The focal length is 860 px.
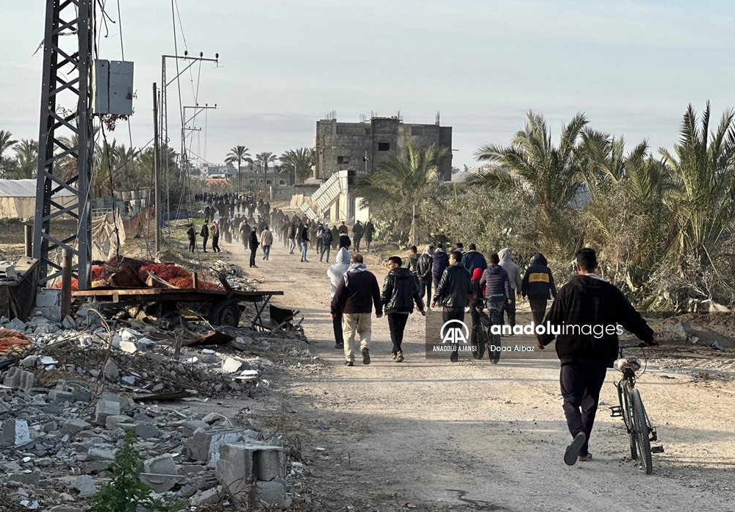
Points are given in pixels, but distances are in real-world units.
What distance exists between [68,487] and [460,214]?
24.5 meters

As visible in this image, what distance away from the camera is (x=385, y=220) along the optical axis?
43840mm

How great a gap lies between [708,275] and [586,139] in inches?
250

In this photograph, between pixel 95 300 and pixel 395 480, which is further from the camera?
pixel 95 300

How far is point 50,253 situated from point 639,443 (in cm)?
2746

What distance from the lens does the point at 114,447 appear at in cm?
736

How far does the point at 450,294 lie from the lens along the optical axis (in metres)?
13.0

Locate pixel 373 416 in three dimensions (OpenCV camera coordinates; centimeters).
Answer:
(7, 175, 932)

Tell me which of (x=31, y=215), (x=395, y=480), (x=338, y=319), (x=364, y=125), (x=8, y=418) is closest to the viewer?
(x=395, y=480)

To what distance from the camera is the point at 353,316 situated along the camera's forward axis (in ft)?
41.3

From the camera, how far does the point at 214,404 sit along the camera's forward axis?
9794 mm

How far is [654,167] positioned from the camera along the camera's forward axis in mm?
20236

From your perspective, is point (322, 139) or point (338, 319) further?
point (322, 139)

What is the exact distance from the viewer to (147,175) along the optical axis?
72461mm

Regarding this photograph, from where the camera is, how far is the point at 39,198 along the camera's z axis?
15509mm

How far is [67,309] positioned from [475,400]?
23.8 feet

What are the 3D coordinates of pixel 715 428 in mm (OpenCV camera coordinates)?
(3485, 1730, 8606)

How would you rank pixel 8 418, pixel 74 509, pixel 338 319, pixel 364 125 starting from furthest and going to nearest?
pixel 364 125
pixel 338 319
pixel 8 418
pixel 74 509

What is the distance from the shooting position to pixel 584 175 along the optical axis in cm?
2289

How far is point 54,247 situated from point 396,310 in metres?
7.50

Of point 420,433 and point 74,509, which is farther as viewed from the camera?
point 420,433

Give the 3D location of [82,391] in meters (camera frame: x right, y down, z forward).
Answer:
(-3.08, 1.46, 9.31)

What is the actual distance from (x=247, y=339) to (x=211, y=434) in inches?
283
